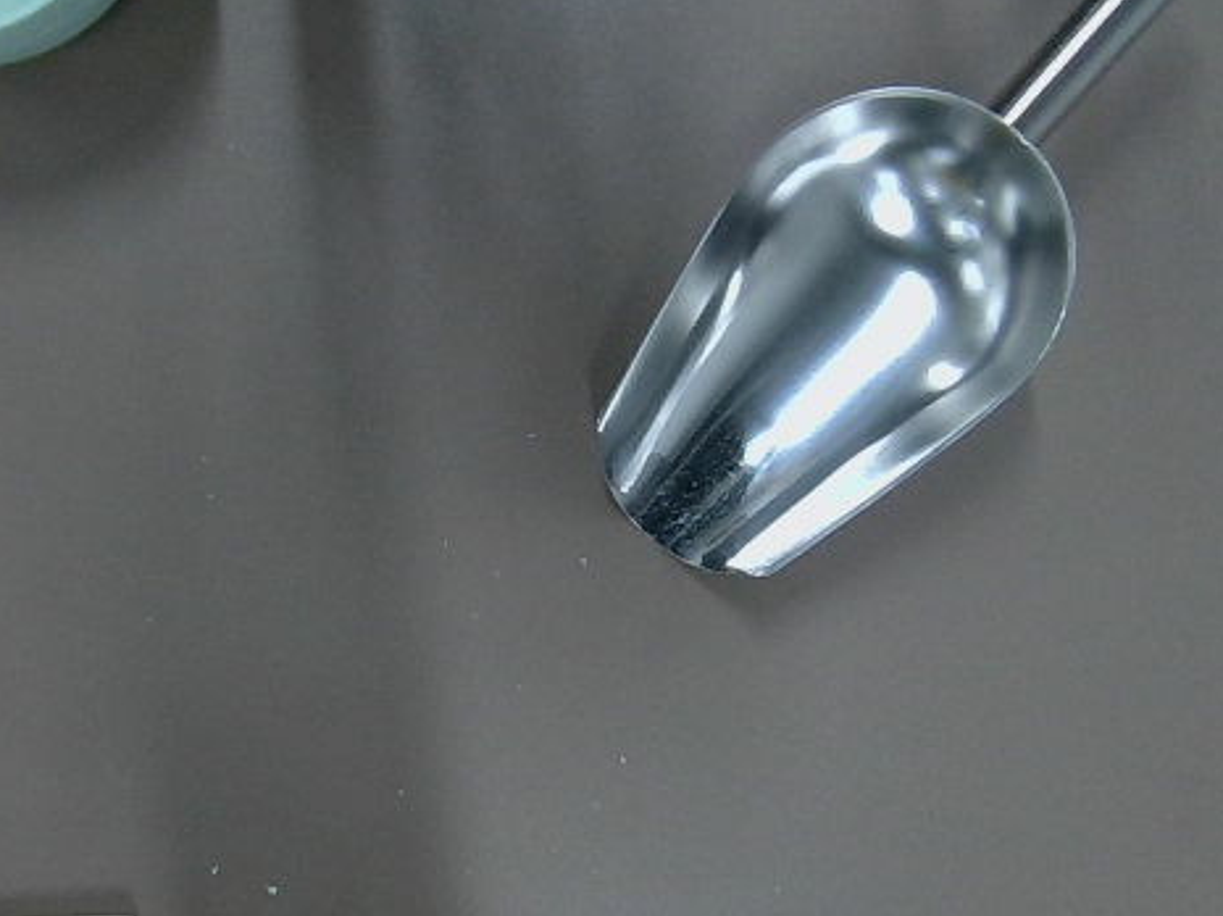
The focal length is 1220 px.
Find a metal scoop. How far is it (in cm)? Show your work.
Location: (874, 296)
Edge pixels: (807, 120), (1042, 354)
Span in pixels = √((1042 - 807)² + (354 - 120)²) = 332 px
Real span ≈ 9.4 cm
Depth = focal length · real span / span in pixels = 1220 · 9.4 / 332 = 34.5 cm
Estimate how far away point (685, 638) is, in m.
0.381
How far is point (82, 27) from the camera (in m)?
0.378
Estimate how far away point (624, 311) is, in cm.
38.5
